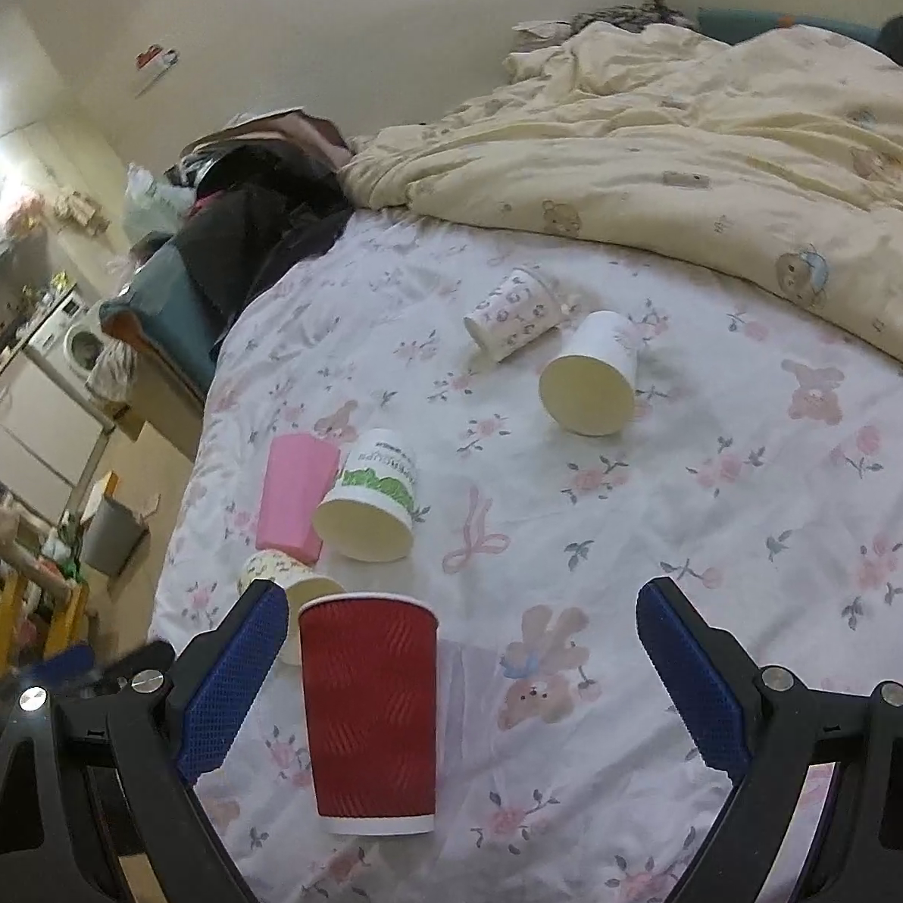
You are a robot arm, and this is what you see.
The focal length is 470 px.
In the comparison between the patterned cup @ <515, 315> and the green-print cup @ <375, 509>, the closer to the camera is the green-print cup.
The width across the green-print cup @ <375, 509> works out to 6.4 centimeters.
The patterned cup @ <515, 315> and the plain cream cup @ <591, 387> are 12.4 centimeters apart.
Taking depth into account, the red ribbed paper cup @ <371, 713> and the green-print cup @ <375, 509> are 13.3 centimeters apart.
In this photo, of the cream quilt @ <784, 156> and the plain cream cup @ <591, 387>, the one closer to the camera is the plain cream cup.
